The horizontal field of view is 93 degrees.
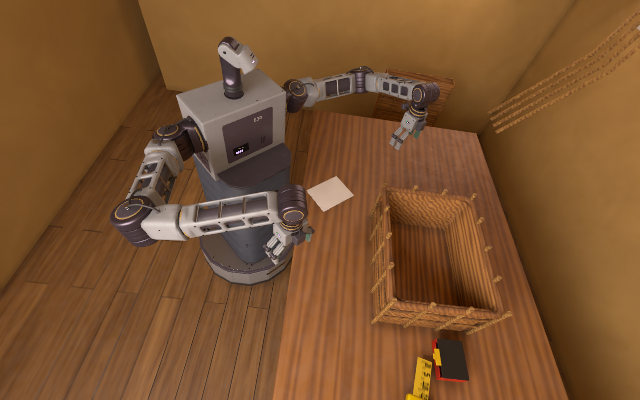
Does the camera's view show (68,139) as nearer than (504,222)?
No

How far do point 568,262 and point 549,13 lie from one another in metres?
1.764

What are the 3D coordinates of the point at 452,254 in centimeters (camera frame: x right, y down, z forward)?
(55.3, 22.7, 126.2)

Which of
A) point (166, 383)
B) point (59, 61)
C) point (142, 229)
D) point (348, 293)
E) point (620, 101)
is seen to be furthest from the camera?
point (59, 61)

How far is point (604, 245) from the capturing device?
66.14 inches

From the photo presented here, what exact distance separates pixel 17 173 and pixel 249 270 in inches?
56.83

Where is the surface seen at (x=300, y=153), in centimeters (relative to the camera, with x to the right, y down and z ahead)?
(-17.1, -40.7, 264.5)

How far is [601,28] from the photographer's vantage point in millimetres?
1873

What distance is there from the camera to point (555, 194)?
6.741ft

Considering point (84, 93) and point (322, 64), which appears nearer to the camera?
point (84, 93)

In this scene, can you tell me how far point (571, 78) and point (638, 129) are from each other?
65.1cm

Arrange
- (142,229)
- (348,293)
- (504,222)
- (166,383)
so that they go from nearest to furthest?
(142,229)
(348,293)
(504,222)
(166,383)

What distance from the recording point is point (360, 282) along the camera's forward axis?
3.893 ft

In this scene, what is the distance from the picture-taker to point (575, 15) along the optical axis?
6.838ft

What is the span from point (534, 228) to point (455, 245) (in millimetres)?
1382

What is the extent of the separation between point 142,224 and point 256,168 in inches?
21.70

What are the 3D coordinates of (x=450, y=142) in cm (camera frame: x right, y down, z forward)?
(75.7, -33.3, 175.4)

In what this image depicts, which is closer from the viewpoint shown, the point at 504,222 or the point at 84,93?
the point at 504,222

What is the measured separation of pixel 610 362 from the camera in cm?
157.0

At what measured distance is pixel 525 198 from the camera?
233.0 centimetres

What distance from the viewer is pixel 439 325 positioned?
1.077 metres

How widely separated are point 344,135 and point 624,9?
1780mm

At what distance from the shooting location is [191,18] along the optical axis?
94.41 inches
